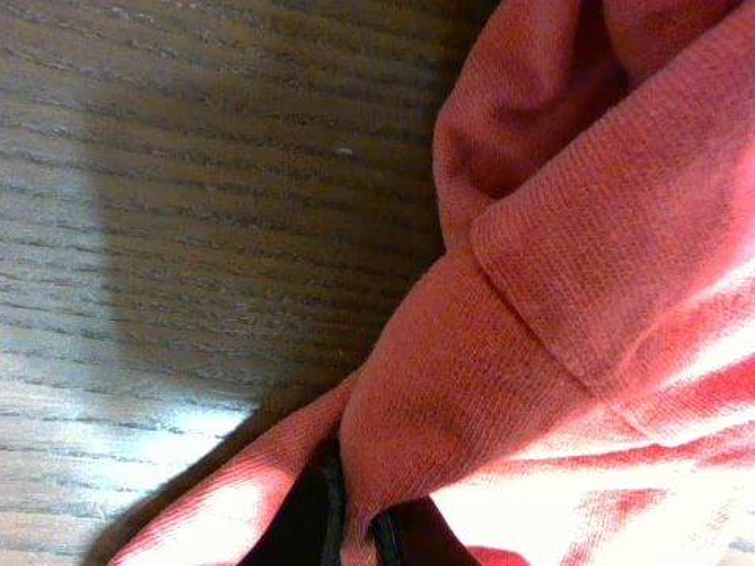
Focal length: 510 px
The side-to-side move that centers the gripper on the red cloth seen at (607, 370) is 43 mm right.
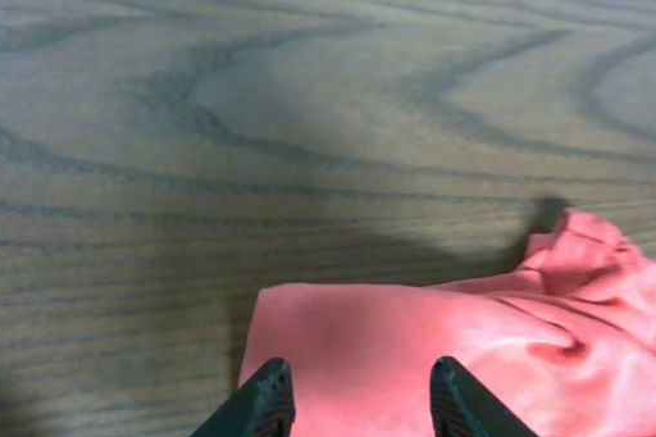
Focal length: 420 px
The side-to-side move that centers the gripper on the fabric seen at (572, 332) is 81 mm right.
